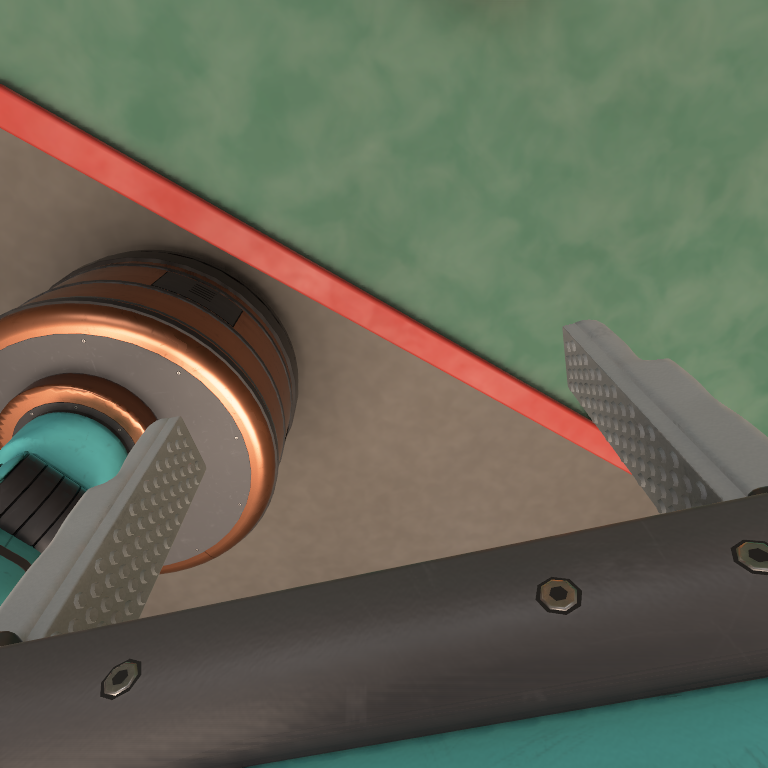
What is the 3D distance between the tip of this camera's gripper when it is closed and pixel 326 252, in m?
0.345

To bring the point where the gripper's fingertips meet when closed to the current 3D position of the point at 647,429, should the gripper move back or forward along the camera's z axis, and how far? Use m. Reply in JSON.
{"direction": "back", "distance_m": 0.054}

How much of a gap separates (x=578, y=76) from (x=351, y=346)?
0.958 m

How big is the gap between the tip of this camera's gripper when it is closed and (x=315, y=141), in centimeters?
34.7

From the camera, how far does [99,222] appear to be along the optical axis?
3.844 ft

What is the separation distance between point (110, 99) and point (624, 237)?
1.461 feet

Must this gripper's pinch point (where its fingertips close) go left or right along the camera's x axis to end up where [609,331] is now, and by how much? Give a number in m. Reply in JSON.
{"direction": "right", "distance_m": 0.060}

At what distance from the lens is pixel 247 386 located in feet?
2.999

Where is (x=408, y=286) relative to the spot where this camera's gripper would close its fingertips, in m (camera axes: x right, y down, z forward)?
(0.026, -0.096, 0.336)

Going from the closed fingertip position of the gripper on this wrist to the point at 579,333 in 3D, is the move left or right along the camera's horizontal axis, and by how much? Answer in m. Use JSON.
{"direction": "right", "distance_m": 0.054}

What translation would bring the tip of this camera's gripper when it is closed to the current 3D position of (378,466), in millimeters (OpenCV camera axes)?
(-13, 232, 1354)

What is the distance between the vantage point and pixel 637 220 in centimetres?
46.6

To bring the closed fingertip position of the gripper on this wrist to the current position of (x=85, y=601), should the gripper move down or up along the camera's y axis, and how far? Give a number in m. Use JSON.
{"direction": "down", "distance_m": 0.036}

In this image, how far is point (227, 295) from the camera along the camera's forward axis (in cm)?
107.1

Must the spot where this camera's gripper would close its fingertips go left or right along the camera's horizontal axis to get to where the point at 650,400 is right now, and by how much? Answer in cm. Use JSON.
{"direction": "right", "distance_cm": 5.6}

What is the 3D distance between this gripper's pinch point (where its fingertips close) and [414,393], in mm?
1249

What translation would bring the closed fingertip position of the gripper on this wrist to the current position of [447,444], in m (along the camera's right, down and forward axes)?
(0.182, 0.166, 1.325)

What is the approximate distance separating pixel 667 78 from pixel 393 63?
8.58 inches

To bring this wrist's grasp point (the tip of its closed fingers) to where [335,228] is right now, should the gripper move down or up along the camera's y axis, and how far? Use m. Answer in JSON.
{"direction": "up", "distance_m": 0.142}

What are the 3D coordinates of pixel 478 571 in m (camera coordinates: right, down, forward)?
(0.011, 0.022, 0.061)
